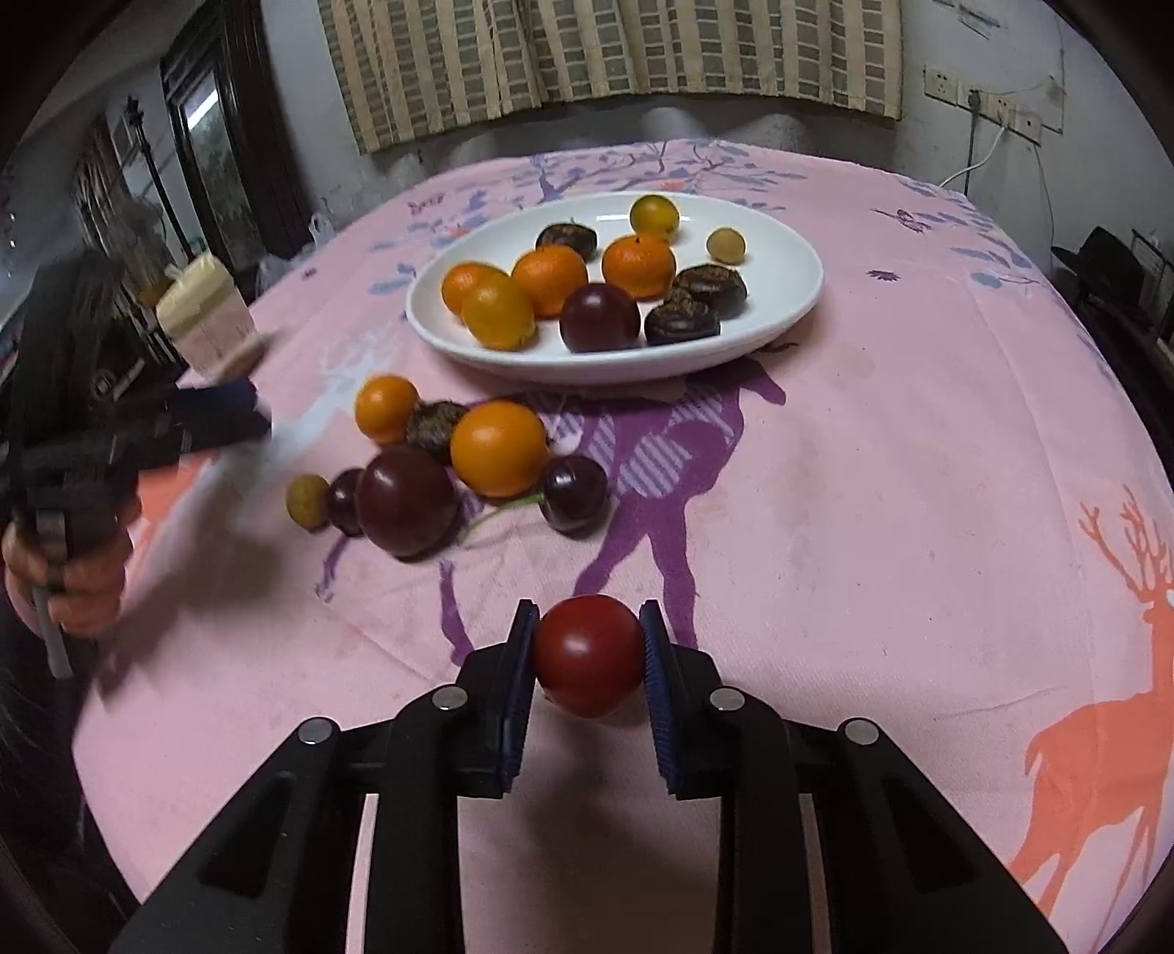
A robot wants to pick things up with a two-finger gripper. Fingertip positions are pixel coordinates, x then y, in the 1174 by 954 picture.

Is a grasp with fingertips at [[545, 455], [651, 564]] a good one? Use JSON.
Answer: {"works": false, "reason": "blocked"}

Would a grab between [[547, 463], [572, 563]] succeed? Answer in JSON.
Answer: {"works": false, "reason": "blocked"}

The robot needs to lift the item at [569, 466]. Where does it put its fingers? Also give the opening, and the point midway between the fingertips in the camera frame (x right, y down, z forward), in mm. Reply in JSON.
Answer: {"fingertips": [[517, 522], [638, 484]], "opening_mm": 47, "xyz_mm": [-4, 1, 165]}

